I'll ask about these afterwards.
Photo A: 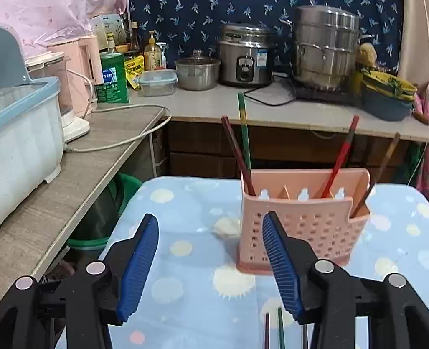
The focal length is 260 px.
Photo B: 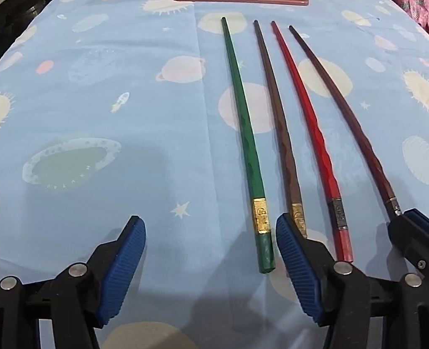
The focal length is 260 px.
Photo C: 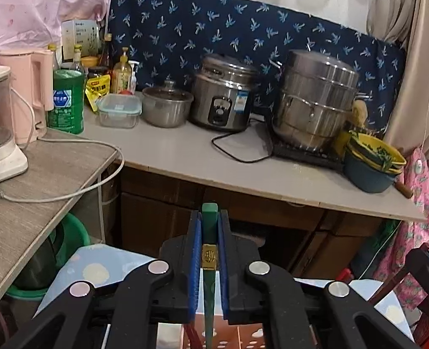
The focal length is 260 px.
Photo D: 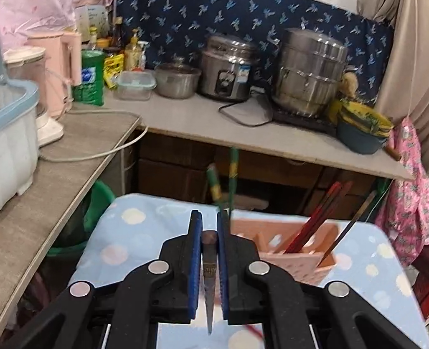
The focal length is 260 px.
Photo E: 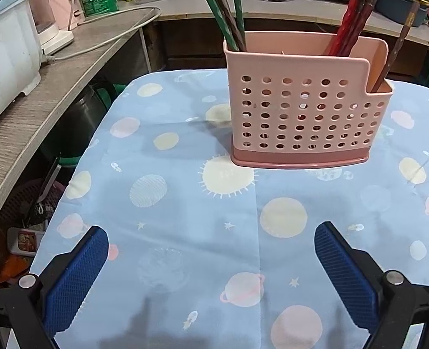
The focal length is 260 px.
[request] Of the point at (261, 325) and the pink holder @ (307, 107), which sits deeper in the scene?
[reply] The pink holder @ (307, 107).
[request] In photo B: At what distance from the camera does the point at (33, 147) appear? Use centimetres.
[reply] 15.3 centimeters.
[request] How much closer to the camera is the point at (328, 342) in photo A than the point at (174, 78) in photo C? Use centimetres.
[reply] 109.5 centimeters.
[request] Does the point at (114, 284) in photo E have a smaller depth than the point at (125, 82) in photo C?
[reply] Yep.
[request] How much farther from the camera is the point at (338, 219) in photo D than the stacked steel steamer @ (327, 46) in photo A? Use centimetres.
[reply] 32.8 centimeters.
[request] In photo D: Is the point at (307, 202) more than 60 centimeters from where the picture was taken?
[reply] Yep.
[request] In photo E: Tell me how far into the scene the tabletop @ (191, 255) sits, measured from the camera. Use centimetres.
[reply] 24.6 centimeters.
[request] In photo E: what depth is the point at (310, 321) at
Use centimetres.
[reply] 19.3 centimeters.
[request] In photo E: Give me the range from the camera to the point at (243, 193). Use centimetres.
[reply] 28.6 centimeters.
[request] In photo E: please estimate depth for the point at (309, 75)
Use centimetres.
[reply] 20.7 centimeters.
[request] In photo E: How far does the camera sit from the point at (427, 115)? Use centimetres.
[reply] 34.0 centimeters.
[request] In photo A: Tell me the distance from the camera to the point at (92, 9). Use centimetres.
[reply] 87.0 centimeters.
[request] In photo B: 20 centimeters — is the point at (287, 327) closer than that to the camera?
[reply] Yep.
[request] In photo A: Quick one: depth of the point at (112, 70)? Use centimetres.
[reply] 74.9 centimeters.
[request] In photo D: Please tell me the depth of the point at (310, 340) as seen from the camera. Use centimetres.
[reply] 5.2 centimeters.
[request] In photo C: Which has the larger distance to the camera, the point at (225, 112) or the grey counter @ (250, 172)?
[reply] The point at (225, 112).
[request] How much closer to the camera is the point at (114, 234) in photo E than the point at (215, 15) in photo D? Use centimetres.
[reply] 78.1 centimeters.
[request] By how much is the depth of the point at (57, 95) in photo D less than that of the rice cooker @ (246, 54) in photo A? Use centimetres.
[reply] 33.0 centimeters.
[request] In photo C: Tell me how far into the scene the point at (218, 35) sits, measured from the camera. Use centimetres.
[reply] 99.4 centimeters.
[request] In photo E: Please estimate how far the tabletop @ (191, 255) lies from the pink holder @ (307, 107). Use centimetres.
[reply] 18.5 centimeters.
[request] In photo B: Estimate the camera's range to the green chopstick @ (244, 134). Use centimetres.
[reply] 16.1 centimeters.
